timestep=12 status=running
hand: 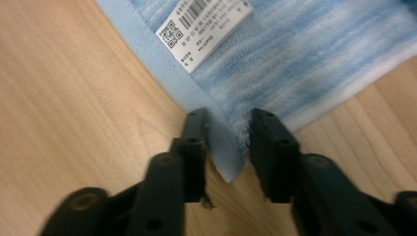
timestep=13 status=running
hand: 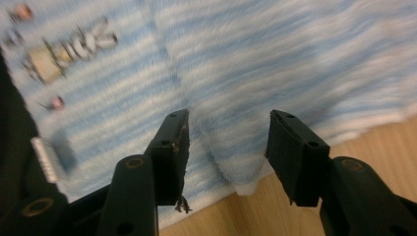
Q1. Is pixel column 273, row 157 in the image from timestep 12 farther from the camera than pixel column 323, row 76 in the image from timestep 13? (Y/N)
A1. N

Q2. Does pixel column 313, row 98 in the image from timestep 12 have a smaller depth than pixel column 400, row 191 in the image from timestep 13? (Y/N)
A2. Y

